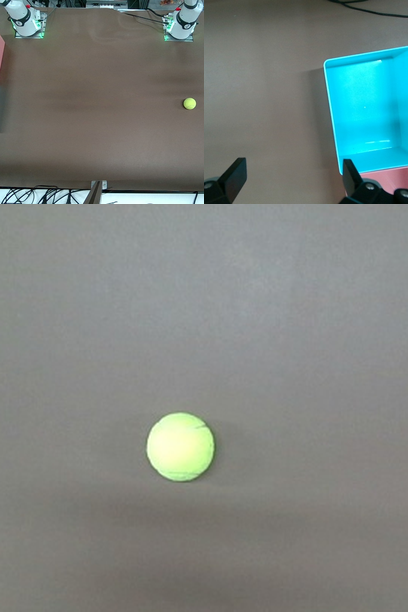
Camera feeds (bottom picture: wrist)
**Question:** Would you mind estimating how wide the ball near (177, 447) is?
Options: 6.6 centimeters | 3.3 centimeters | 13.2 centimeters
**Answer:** 6.6 centimeters

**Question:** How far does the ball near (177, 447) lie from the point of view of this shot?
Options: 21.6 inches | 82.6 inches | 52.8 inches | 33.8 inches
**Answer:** 21.6 inches

